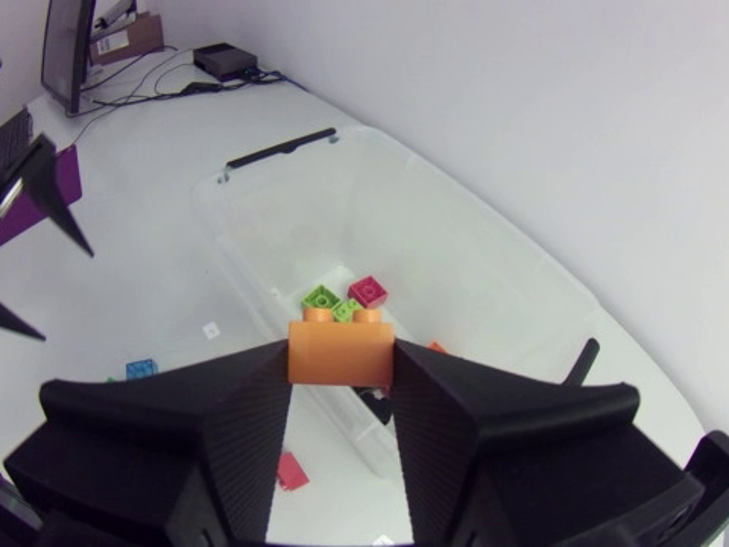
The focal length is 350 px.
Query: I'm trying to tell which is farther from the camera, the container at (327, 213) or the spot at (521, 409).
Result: The container at (327, 213)
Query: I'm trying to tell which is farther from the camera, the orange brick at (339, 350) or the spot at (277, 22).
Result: The spot at (277, 22)
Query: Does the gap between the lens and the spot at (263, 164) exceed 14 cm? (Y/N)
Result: Y
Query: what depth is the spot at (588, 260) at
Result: Approx. 46.3 cm
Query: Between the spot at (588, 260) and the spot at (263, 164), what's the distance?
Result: Approx. 48.5 cm
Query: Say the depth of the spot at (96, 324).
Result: Approx. 32.0 cm
